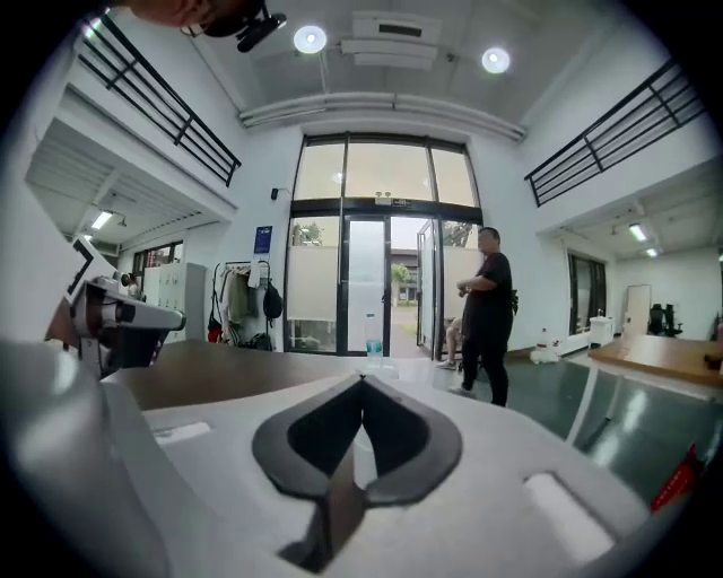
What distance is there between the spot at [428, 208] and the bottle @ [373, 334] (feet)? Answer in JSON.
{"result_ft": 8.9}
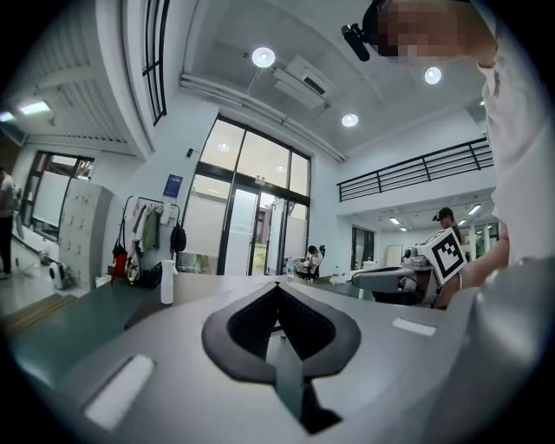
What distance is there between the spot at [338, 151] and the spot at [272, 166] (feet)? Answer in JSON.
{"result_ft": 9.1}
